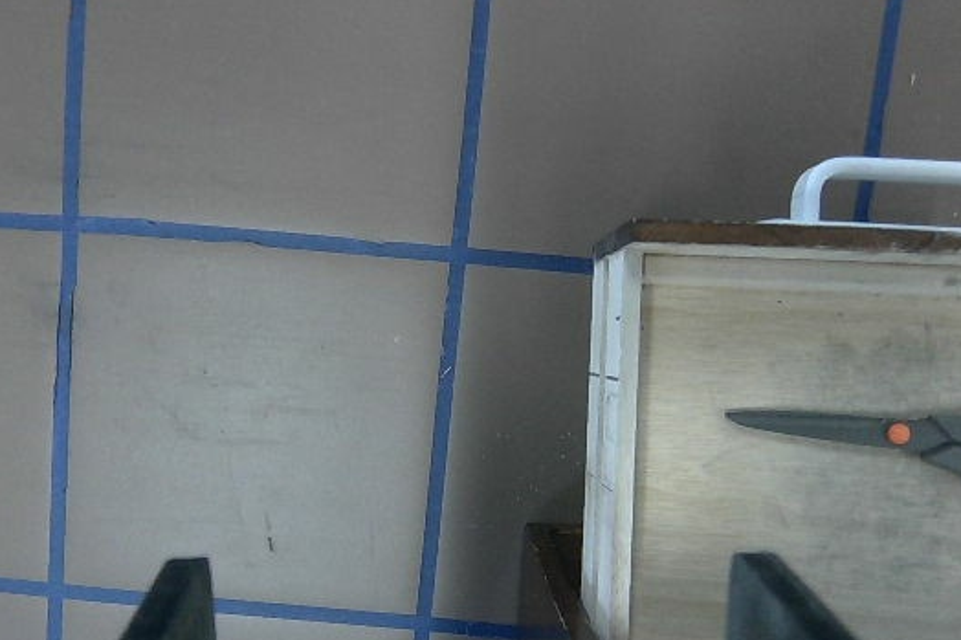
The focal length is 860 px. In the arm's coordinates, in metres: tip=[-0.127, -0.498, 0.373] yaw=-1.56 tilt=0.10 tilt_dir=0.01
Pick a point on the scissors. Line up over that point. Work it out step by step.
Scissors: pixel (947, 441)
Going straight down, the gripper lands at: (441, 353)
Error right in the picture ≈ 0.237 m
Error up in the picture ≈ -0.031 m
Picture right, in the arm's axes = (cos(yaw), sin(yaw)) = (cos(-1.56), sin(-1.56)) = (0.011, -1.000)
Picture up, in the arm's axes = (-sin(yaw), cos(yaw)) = (1.000, 0.011)
Move = error right × picture right + error up × picture up = 0.237 × (0.011, -1.000) + (-0.031) × (1.000, 0.011) = (-0.028, -0.237) m
Target = tip + move = (-0.127, -0.498) + (-0.028, -0.237) = (-0.155, -0.735) m
Length of the move = √((-0.028)² + (-0.237)²) = 0.239 m
Lined up before the move (within 0.02 m)? 0.239 ≥ 0.02, so no
